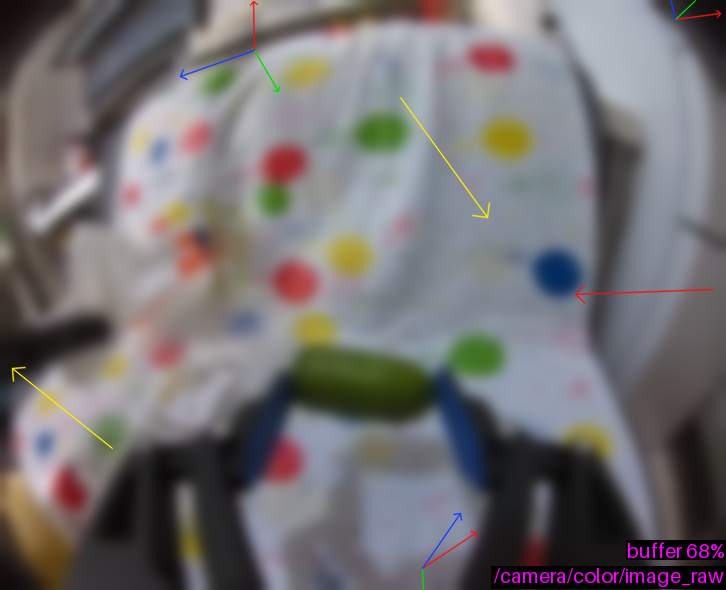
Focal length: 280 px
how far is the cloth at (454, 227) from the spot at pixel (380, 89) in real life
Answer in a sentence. The straight-line distance between the spot at pixel (380, 89) and the cloth at (454, 227) is 160mm.
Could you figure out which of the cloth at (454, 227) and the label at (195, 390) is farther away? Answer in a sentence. Measured from the camera, the farther of the cloth at (454, 227) and the label at (195, 390) is the cloth.
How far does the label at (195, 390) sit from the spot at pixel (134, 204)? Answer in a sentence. The distance separating the spot at pixel (134, 204) and the label at (195, 390) is roughly 357mm.
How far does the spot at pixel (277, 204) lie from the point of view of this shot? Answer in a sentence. The camera is separated from the spot at pixel (277, 204) by 271mm.
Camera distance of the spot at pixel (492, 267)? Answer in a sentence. From the viewpoint of this photo, the spot at pixel (492, 267) is 237mm away.
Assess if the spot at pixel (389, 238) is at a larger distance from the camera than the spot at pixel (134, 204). Nope
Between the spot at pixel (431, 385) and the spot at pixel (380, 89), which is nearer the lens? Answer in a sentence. Of the spot at pixel (380, 89) and the spot at pixel (431, 385), the camera is closer to the spot at pixel (431, 385).
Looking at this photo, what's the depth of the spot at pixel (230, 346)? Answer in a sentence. The range from the camera to the spot at pixel (230, 346) is 255mm.
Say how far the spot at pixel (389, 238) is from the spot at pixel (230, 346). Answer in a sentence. Measured point to point, the spot at pixel (389, 238) and the spot at pixel (230, 346) are 188mm apart.
